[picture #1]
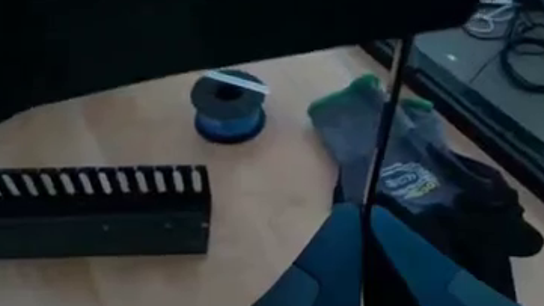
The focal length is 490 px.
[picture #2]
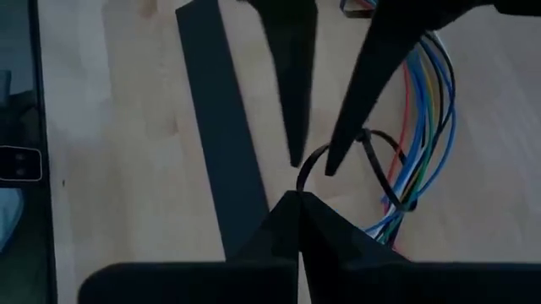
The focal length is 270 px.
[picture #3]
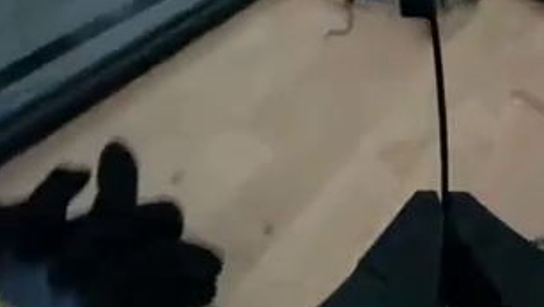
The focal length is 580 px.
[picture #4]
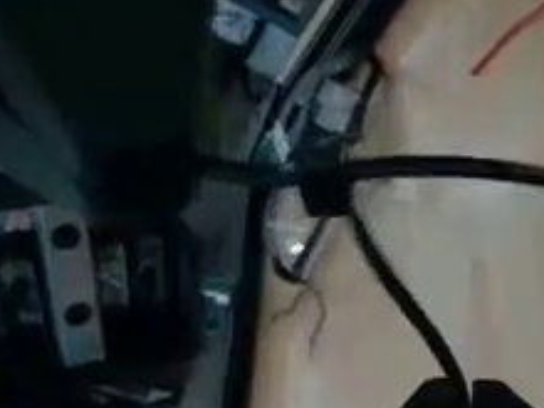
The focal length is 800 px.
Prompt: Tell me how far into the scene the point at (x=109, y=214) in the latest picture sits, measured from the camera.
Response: about 9.2 centimeters

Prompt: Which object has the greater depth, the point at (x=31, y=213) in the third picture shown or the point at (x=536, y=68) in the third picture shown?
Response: the point at (x=536, y=68) in the third picture shown

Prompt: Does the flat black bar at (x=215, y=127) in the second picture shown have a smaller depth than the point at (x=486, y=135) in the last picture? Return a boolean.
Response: true

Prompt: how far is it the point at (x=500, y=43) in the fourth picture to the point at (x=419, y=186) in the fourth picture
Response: about 7.7 centimeters

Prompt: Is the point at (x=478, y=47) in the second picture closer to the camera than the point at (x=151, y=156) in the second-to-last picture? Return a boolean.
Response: true

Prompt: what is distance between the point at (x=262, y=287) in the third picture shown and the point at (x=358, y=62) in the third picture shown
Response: about 22.3 centimeters

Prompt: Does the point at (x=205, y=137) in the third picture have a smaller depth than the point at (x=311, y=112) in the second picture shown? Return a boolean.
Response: false

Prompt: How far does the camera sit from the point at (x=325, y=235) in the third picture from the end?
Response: about 6.8 centimeters

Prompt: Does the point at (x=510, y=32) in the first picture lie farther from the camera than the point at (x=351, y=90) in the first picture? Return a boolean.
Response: true

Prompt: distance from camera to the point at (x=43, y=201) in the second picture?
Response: about 35.7 centimeters

